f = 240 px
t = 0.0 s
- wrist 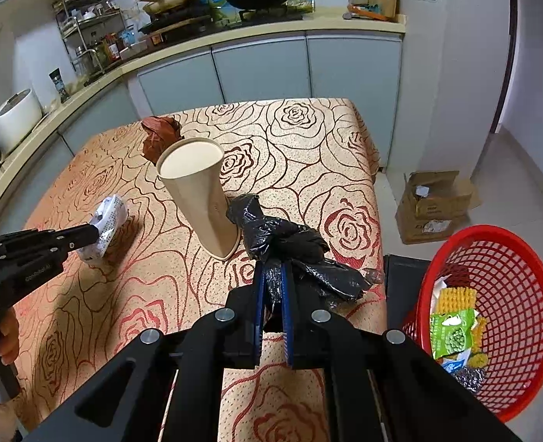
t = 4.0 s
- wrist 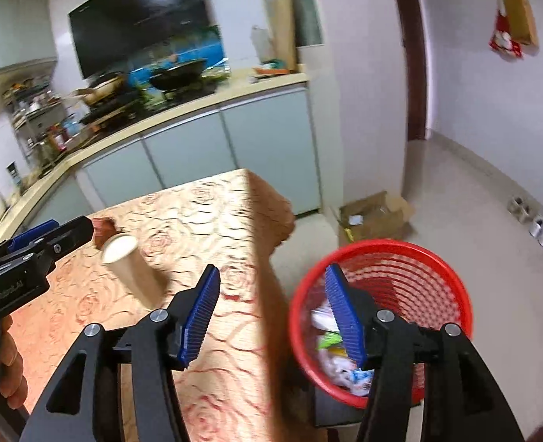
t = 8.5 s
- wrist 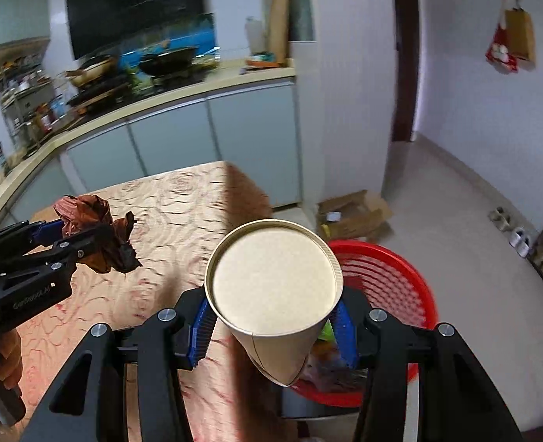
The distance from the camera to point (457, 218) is 115.5 cm.
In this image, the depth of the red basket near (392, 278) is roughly 28.8 cm.
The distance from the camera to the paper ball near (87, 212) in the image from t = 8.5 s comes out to 13.6 cm.
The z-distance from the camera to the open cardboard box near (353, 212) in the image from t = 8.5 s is 101.2 cm.
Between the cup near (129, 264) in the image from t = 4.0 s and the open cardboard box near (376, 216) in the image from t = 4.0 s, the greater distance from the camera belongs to the open cardboard box.
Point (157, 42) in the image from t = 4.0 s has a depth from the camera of 96.4 cm.
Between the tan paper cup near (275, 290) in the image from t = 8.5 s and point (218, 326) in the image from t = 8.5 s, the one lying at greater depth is point (218, 326) in the image from t = 8.5 s.
